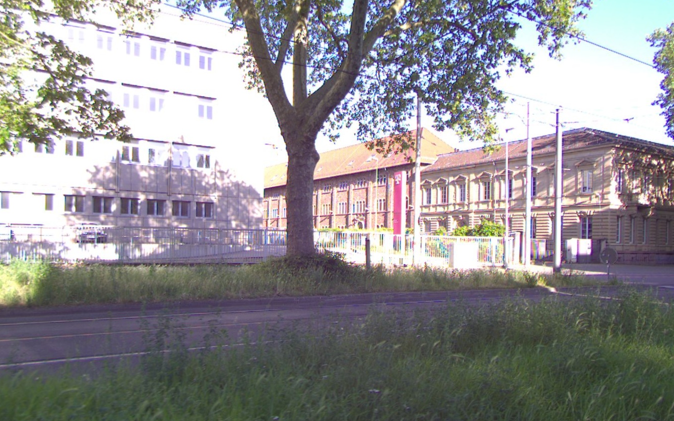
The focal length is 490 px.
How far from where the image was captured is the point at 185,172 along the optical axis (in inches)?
1820

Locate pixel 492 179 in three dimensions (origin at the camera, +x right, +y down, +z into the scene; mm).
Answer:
(16747, -3151, 55831)

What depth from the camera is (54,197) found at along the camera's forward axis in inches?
1555

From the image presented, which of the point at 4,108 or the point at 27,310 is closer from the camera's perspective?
the point at 27,310

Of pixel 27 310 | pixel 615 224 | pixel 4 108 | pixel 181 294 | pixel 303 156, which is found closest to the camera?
pixel 27 310

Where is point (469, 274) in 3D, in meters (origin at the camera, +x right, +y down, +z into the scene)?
(4.28, 2.04, 16.47)

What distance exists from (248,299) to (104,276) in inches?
127

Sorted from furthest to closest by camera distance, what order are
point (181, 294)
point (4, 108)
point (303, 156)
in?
1. point (303, 156)
2. point (4, 108)
3. point (181, 294)

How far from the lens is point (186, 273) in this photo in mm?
12474

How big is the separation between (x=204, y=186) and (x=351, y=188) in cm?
3323

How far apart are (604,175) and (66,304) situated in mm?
47227

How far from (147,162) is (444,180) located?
34.9 metres

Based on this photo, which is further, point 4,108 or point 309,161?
point 309,161

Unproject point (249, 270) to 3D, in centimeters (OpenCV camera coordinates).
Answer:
(-225, 145, 1224)

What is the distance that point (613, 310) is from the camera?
22.3ft

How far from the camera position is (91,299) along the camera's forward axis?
936 cm

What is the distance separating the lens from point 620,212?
155 feet

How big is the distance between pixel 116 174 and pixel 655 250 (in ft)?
170

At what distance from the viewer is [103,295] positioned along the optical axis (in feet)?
31.3

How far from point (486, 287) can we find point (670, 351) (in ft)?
33.2

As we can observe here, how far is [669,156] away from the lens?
53328 millimetres

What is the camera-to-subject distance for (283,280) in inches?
496

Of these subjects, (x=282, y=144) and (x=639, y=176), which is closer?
(x=282, y=144)
